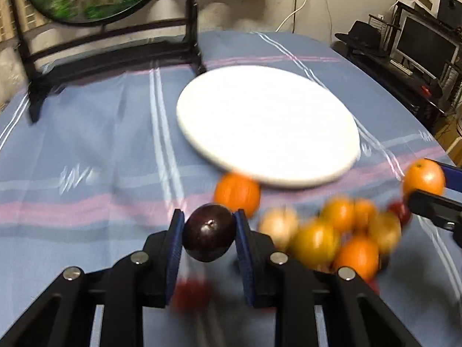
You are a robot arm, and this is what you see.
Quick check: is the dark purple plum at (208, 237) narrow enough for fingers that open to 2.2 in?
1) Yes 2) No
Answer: 1)
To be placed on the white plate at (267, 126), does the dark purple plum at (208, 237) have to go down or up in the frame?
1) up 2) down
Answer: 1)
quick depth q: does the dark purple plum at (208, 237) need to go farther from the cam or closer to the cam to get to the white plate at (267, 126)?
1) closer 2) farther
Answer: 2)
